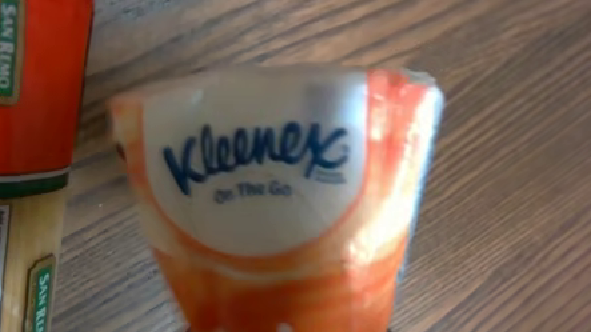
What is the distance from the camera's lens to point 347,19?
15.2 centimetres

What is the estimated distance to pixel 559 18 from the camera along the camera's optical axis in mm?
184

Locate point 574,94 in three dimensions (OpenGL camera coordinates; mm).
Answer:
(123, 32, -196)

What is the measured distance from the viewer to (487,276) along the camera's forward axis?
20.1 centimetres

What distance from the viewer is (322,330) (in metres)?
0.063

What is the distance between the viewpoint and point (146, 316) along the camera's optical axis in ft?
0.487

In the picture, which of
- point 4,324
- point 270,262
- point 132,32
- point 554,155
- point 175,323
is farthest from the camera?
point 554,155

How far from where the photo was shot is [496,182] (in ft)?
0.626

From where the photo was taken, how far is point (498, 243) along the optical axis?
19.9cm

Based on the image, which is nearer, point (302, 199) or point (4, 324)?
point (302, 199)

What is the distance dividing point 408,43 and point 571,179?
0.364 ft

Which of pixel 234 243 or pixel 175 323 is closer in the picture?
pixel 234 243

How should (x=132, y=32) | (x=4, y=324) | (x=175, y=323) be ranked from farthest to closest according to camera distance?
(x=175, y=323) > (x=132, y=32) > (x=4, y=324)

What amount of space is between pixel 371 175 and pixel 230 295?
2.8 centimetres

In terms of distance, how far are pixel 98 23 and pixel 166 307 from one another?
0.315ft

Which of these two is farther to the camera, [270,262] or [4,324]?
[4,324]

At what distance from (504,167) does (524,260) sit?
0.051 metres

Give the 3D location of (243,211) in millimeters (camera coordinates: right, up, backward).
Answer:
(-8, -7, -64)

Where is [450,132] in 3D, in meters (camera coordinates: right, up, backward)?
(0.062, 0.013, -0.177)

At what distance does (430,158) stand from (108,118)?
12.0 centimetres

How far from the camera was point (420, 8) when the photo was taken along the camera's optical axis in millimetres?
161

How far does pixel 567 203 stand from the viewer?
0.686 ft

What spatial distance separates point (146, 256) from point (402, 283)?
0.348 ft
